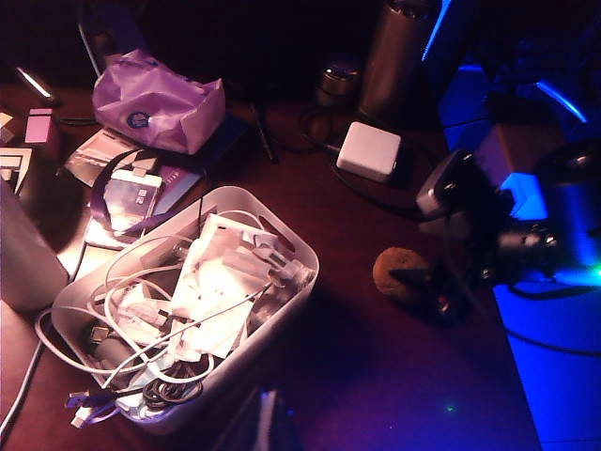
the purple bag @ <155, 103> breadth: 9.7 centimeters
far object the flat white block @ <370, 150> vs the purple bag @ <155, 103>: the flat white block
